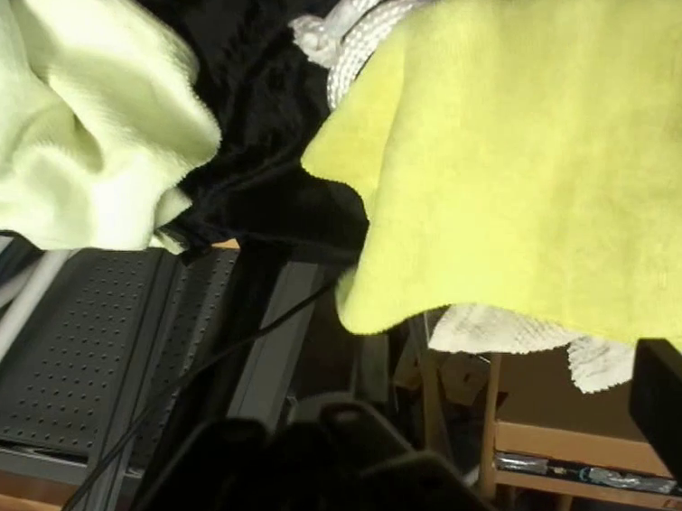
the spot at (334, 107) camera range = 338 mm
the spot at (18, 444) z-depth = 1067 mm
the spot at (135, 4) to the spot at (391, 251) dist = 168 mm
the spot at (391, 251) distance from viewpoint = 299 mm
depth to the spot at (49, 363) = 1150 mm
